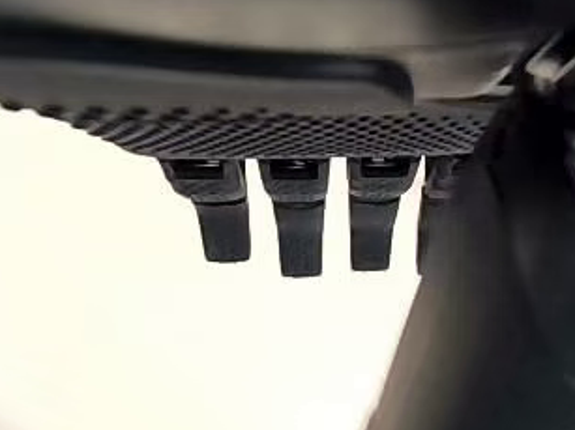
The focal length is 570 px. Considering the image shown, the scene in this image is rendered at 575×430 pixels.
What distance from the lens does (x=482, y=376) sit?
6.8 centimetres

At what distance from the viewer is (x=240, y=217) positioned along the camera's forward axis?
161mm

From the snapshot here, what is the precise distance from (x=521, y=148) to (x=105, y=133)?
65mm

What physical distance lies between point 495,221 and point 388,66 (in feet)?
0.073

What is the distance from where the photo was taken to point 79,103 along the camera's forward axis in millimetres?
75

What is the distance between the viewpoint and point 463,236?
71mm

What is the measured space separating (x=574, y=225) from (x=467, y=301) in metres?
0.018

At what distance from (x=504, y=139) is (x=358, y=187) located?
72mm

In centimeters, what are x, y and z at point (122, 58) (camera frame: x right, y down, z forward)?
(-1.8, -1.7, 6.4)

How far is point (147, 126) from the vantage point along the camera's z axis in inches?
3.50

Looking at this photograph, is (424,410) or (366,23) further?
(424,410)

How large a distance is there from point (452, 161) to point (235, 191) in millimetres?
58

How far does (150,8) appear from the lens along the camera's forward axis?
57 mm

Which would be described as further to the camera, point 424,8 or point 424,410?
point 424,410

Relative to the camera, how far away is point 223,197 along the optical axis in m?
0.152

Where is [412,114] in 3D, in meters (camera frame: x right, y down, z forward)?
(0.019, -0.015, 0.085)

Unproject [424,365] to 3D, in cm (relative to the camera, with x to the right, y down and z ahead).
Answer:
(1.9, 2.1, 7.8)

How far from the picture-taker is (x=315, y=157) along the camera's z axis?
0.392ft

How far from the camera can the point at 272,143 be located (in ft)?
0.328
